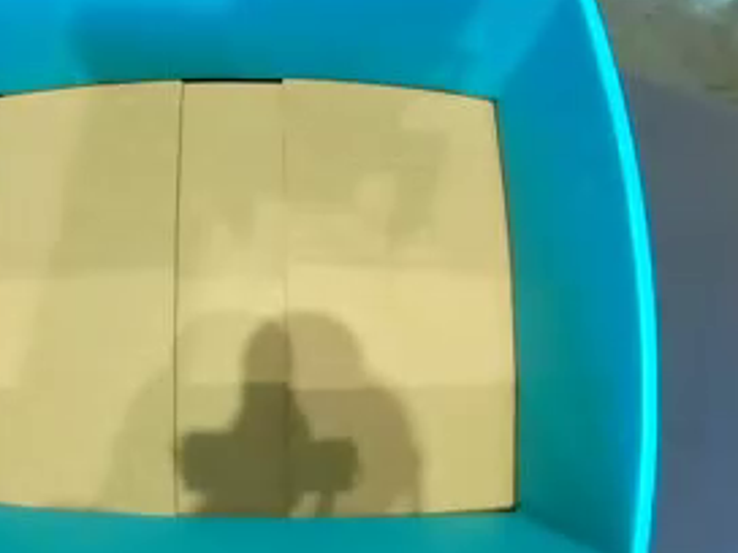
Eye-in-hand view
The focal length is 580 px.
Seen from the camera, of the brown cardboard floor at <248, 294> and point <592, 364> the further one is the brown cardboard floor at <248, 294>.
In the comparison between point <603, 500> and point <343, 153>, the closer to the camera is point <603, 500>.
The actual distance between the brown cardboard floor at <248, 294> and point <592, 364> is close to 19.8 centimeters.
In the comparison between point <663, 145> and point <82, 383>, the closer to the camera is point <82, 383>.
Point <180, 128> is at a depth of 34.7 centimeters.
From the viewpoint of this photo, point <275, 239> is 34.5 centimeters away.
